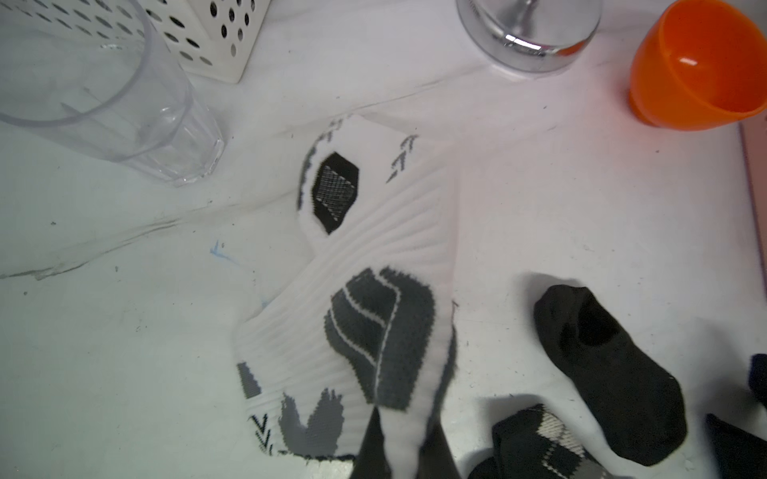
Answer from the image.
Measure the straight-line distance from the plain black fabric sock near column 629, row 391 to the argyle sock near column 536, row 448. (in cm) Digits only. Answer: 9.0
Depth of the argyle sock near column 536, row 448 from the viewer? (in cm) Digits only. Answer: 18.7
